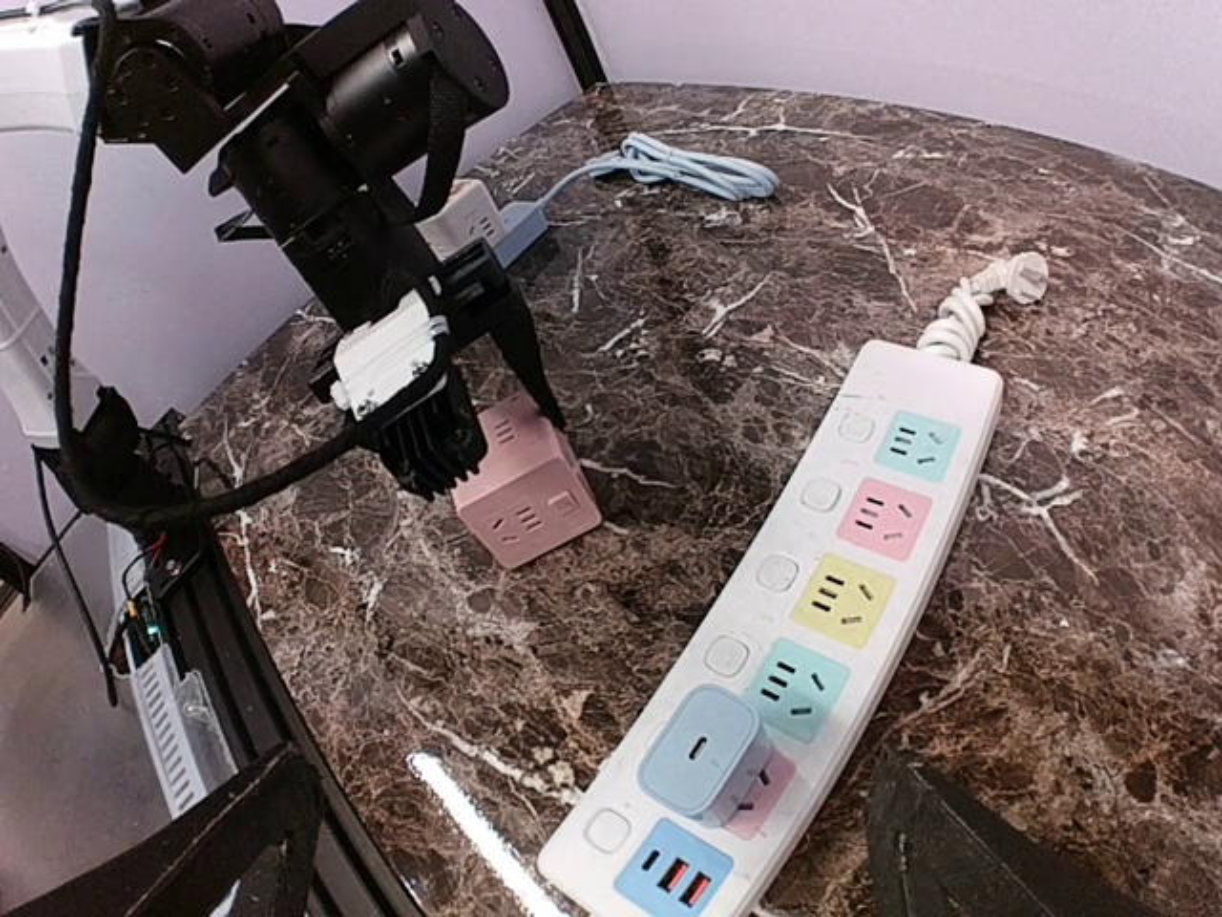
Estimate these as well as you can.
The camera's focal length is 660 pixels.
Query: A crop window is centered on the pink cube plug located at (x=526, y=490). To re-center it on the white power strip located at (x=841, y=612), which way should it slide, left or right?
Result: right
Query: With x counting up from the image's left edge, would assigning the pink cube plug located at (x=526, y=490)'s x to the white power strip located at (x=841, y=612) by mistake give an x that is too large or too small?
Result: too small
